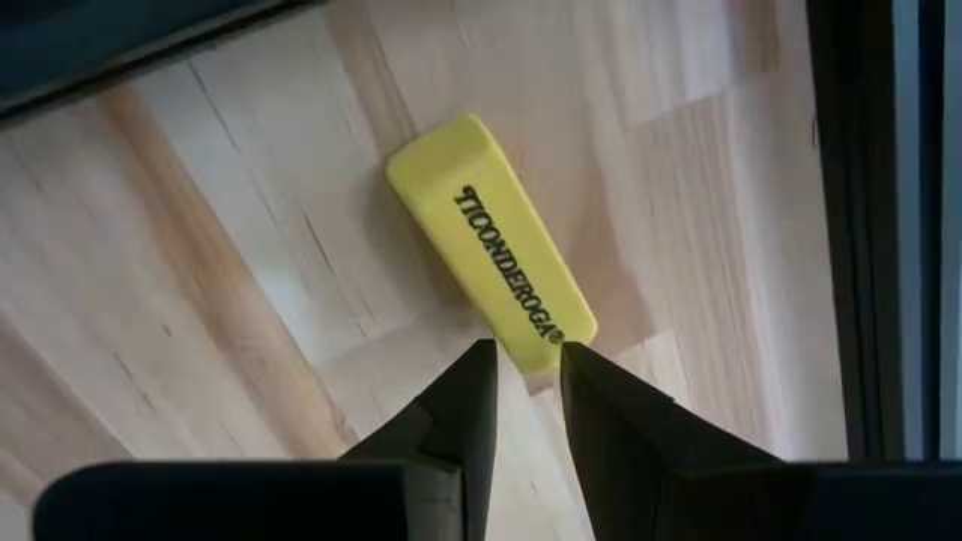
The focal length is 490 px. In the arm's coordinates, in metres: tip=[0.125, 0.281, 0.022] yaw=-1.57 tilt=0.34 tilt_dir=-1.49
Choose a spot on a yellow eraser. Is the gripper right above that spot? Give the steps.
Yellow eraser: at (492, 245)
Going straight down, the gripper lands at: (530, 359)
Error right in the image ≈ -0.009 m
Error up in the image ≈ 0.027 m
Image right, in the arm's axes = (cos(yaw), sin(yaw)) = (cos(-1.57), sin(-1.57)) = (0.001, -1.000)
Image up, in the arm's axes = (-sin(yaw), cos(yaw)) = (1.000, 0.001)
Move = error right × image right + error up × image up = -0.009 × (0.001, -1.000) + 0.027 × (1.000, 0.001) = (0.027, 0.009) m
New position = tip + move = (0.125, 0.281) + (0.027, 0.009) = (0.152, 0.290) m
Distance to move = √(0.027² + 0.009²) = 0.028 m
Lined up (within 0.02 m)? 0.028 ≥ 0.02, so no
